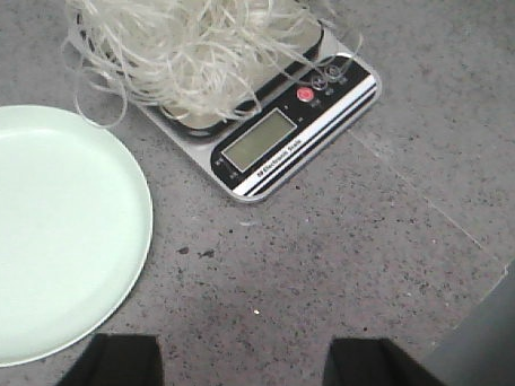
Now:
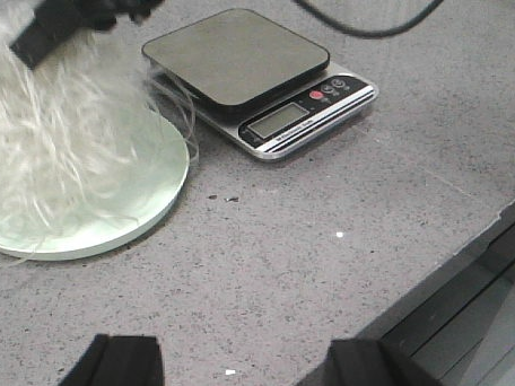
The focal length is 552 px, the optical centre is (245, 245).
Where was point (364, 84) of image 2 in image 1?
[365, 72]
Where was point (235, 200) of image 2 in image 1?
[210, 254]
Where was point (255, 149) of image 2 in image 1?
[233, 191]
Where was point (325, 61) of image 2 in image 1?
[319, 40]
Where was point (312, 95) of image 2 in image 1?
[300, 94]
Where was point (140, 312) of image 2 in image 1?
out of view
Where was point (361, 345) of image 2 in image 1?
on the gripper
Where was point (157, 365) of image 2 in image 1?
on the gripper
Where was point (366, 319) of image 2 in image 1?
out of view
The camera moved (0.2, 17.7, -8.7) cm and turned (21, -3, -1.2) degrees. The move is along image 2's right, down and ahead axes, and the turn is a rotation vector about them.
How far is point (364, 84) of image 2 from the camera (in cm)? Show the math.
Same point in image 1: (365, 72)
Lens distortion: small
Without the rotation = (365, 72) rotated by (-21, 3, 1.2) degrees = (391, 282)
Disparity in y = 282 - 84 = 198 px
Pixels from centre = 282 - 245 = 37 px
Depth = (focal length * move down - pixels from centre * move ahead) / disparity = (552 * 17.7 - 37 * (-8.7)) / 198 = (9770.4 - (-321.9)) / 198 = 10092.3 / 198 = 51.0 cm
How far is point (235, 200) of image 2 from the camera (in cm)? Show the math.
Same point in image 1: (210, 254)
Lens distortion: small
Without the rotation = (210, 254) rotated by (-21, 3, 1.2) degrees = (235, 467)
Disparity in y = 467 - 200 = 267 px
Pixels from centre = 467 - 245 = 222 px
Depth = (focal length * move down - pixels from centre * move ahead) / disparity = (552 * 17.7 - 222 * (-8.7)) / 267 = (9770.4 - (-1931.4)) / 267 = 11701.8 / 267 = 43.8 cm
